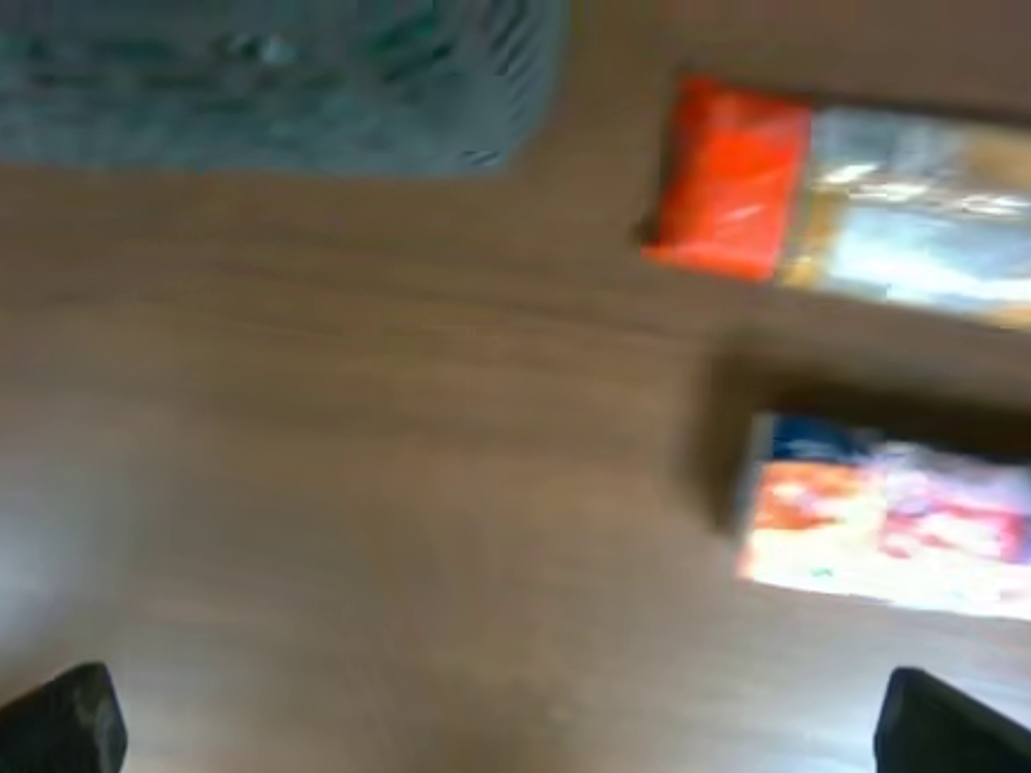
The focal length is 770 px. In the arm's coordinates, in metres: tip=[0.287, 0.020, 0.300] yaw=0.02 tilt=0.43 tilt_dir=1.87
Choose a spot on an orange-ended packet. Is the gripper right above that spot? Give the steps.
Orange-ended packet: pixel (958, 225)
Where the gripper would land: (579, 482)
Offset right in the picture ≈ 0.167 m
Offset up in the picture ≈ 0.120 m
Picture right, in the arm's axes = (cos(yaw), sin(yaw)) = (cos(0.02), sin(0.02)) = (1.000, 0.020)
Picture up, in the arm's axes = (-sin(yaw), cos(yaw)) = (-0.020, 1.000)
Move = offset right × picture right + offset up × picture up = 0.167 × (1.000, 0.020) + 0.120 × (-0.020, 1.000) = (0.165, 0.123) m
New position = tip + move = (0.287, 0.020) + (0.165, 0.123) = (0.452, 0.143) m
Length of the move = √(0.165² + 0.123²) = 0.206 m
Lined up (within 0.02 m)? 0.206 ≥ 0.02, so no
